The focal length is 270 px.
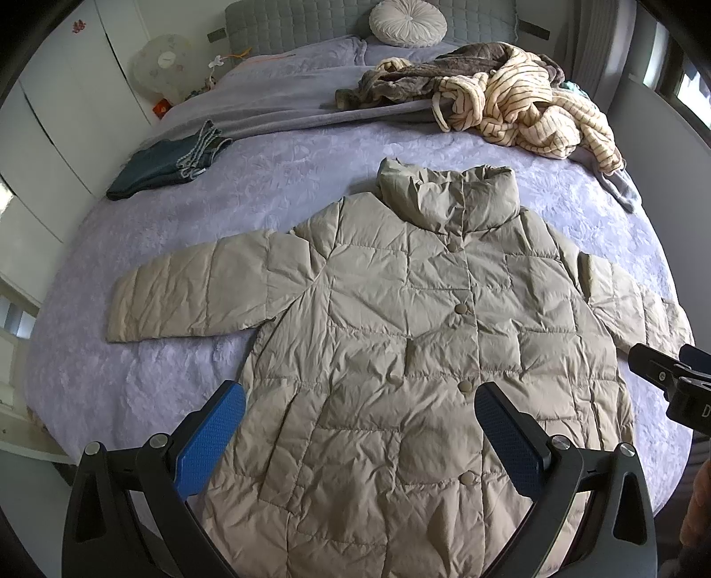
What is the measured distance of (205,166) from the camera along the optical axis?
21.51 inches

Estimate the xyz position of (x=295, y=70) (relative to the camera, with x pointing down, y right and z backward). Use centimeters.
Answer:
(-97.8, -25.8, -83.1)

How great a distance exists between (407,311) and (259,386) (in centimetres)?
19.7

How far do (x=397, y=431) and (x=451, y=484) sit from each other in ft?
0.259

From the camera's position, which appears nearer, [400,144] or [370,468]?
[370,468]

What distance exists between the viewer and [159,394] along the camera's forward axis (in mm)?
301

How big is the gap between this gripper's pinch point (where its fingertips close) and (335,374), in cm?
17.3

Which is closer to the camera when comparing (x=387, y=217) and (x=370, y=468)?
(x=370, y=468)

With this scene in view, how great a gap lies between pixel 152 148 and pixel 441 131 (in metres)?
0.865

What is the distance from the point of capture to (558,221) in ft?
1.264

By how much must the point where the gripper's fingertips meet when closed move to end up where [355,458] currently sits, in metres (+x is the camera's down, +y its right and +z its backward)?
(0.120, -0.001, -0.108)

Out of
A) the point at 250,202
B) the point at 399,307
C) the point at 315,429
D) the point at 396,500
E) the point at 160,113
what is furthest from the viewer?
the point at 160,113

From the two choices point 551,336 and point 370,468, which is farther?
point 551,336

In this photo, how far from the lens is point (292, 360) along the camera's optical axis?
307 mm

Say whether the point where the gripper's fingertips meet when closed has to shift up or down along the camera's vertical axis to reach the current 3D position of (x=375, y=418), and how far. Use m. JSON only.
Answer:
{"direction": "down", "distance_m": 0.081}

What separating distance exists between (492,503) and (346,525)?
0.471 ft

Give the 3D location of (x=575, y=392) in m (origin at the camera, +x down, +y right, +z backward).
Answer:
(0.111, 0.266, -0.240)

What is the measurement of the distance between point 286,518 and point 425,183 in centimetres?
46.0

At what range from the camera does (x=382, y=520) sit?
198 mm

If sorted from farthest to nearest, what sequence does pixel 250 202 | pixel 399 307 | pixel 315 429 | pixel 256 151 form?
pixel 256 151 > pixel 250 202 > pixel 399 307 > pixel 315 429

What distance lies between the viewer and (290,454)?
250 millimetres

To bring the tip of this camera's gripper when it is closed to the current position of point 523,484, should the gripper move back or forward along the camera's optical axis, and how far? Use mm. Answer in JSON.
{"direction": "back", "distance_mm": 70}

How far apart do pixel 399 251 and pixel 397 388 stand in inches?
7.30

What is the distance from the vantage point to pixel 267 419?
0.269 metres

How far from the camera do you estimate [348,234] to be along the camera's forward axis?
0.372 m

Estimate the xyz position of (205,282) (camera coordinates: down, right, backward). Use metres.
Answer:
(-0.026, -0.219, -0.354)

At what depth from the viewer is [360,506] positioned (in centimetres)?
20.9
